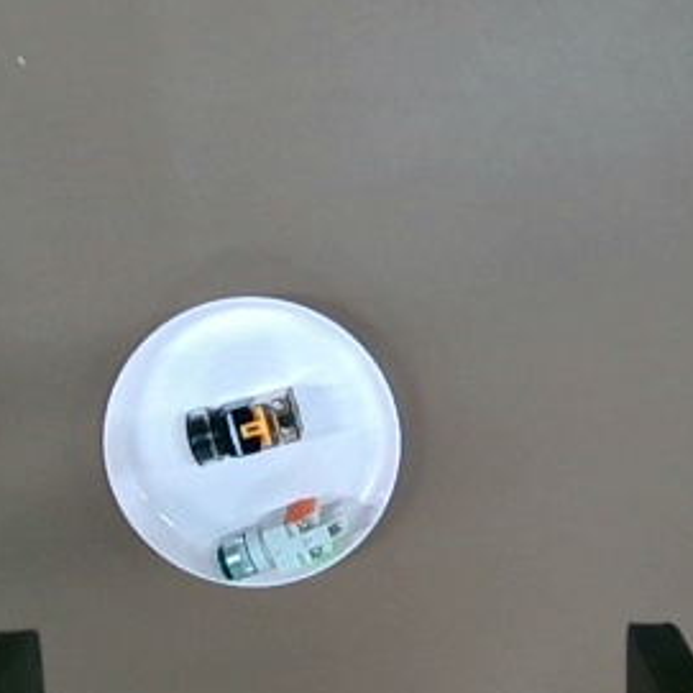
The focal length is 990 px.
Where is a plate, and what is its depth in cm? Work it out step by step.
Location: (157, 438)
Edges: (147, 338), (357, 547)
Size in pixels = sqrt((357 - 147)^2 + (547 - 338)^2) = 296 px
True size: about 18.4 cm
Distance from the camera = focal length * true size / size in pixels = 990 * 18.4 / 296 = 61.5 cm
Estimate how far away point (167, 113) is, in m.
0.612
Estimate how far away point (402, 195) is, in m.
0.618
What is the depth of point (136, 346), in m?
0.628
